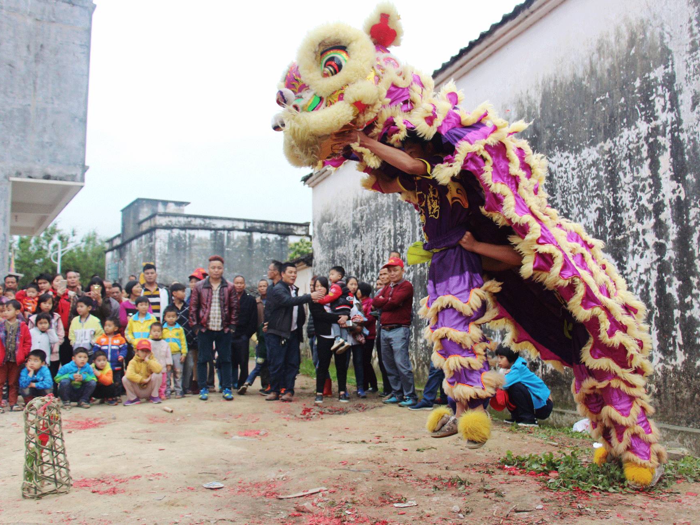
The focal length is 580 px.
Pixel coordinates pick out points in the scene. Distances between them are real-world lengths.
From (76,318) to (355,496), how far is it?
5.39 m

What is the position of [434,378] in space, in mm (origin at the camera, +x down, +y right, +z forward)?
(1250, 910, 6250)

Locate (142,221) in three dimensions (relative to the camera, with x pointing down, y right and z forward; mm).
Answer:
(-1639, -8270, 22999)

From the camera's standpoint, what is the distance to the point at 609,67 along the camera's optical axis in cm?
505

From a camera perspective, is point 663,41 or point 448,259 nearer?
point 448,259

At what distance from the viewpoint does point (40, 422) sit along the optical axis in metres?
3.29

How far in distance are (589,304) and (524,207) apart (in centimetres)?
64

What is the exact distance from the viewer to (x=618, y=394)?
11.1 feet

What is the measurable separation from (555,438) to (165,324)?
4.83 m

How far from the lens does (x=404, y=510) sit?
3019mm

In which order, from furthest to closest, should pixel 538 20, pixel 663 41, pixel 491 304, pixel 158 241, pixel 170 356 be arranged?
pixel 158 241
pixel 170 356
pixel 538 20
pixel 663 41
pixel 491 304

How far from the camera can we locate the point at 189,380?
7515 millimetres

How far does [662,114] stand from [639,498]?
290 centimetres

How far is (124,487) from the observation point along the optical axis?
3.40m

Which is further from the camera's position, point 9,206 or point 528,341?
point 9,206

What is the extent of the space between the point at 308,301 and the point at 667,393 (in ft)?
12.9

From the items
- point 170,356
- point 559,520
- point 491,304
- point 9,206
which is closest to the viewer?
point 559,520

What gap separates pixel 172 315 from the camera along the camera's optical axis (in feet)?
24.0

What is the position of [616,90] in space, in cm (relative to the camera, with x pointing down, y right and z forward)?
(-147, 228, 496)

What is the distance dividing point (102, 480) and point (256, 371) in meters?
4.25

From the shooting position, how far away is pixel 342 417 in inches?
239

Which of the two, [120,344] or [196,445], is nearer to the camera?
[196,445]

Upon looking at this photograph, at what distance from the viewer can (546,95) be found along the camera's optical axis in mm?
5785
